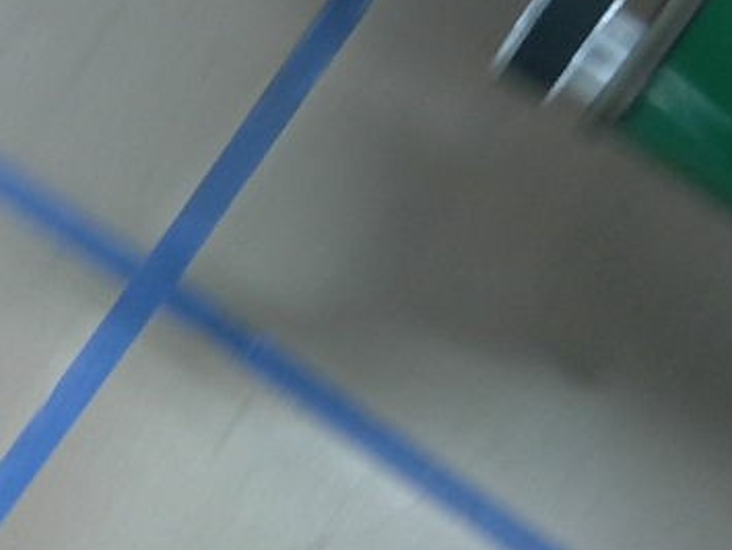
Estimate the camera's range to point <673, 297>. Measure in cm. Return JSON.
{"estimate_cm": 25.3}
What's the distance to point <650, 386> from the camera position? Measure in cm. Return JSON.
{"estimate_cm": 25.4}
How far into the scene is point <533, 489>, counting from the camera? Measure in cm. Return JSON.
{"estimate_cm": 25.7}
Estimate the camera's range to point <122, 468>. Measure in cm. Return JSON.
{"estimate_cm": 26.2}
